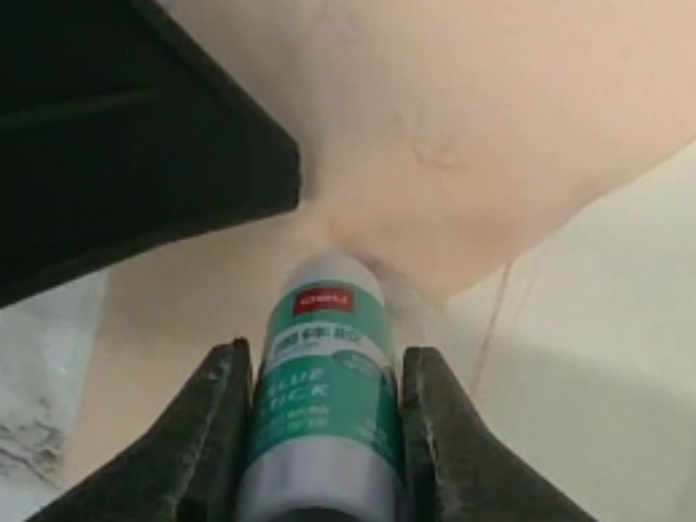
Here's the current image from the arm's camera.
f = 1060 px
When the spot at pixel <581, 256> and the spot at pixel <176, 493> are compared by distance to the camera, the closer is the spot at pixel <176, 493>.
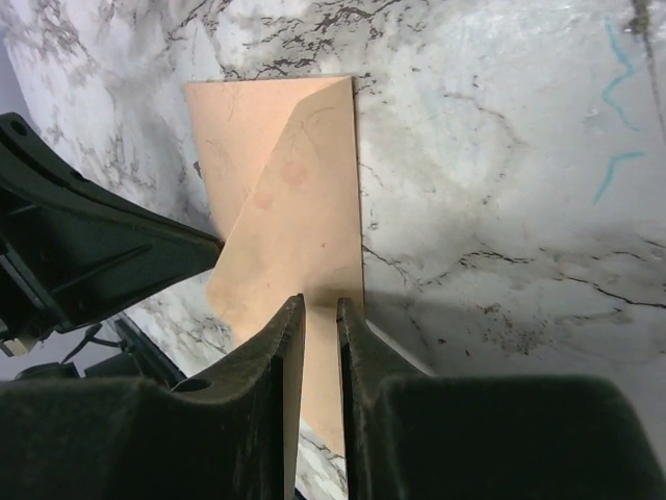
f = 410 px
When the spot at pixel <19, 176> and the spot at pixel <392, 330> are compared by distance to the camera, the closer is the spot at pixel <392, 330>.
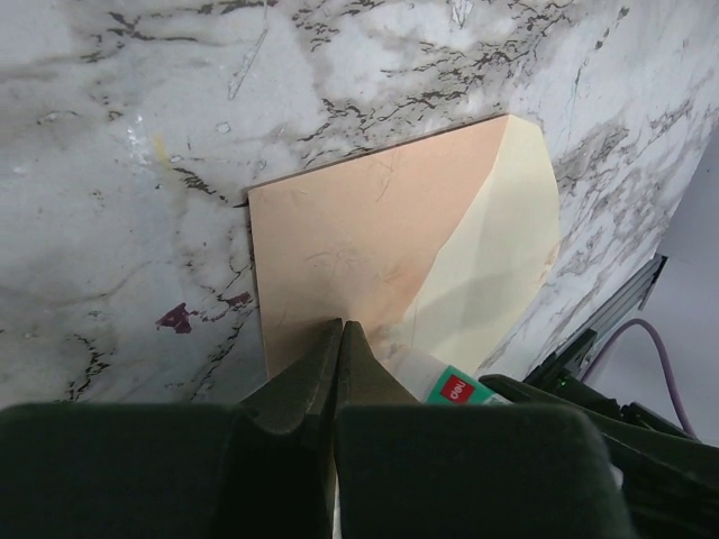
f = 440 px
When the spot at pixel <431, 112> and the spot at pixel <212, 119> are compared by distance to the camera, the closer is the spot at pixel <212, 119>.
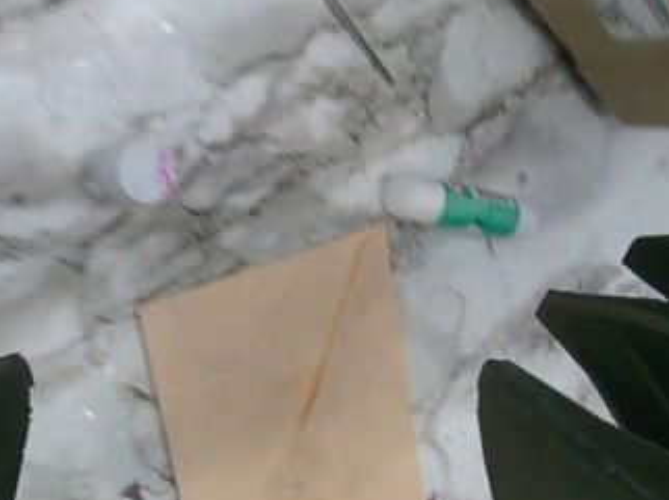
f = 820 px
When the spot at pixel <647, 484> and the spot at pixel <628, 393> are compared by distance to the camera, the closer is the spot at pixel <647, 484>.
